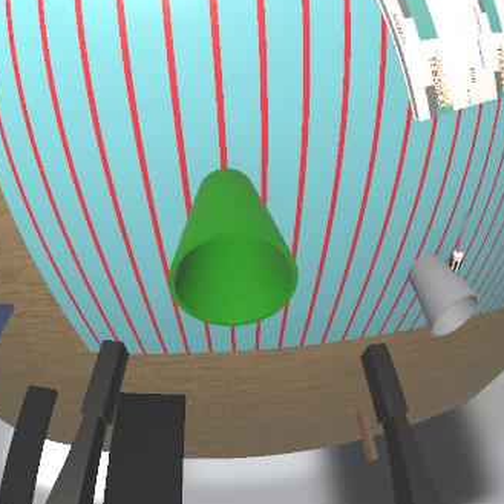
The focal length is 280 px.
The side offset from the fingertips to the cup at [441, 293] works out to 22 cm right.
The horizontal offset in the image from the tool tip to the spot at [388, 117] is 13 cm right.
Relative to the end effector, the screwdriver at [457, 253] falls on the right.
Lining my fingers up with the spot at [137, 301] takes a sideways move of 12 cm left.
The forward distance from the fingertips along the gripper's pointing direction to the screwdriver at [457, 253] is 16 cm.
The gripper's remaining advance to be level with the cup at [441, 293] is 10 cm.
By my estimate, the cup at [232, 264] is 20 cm from the camera.
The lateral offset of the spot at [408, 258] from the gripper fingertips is 21 cm right.
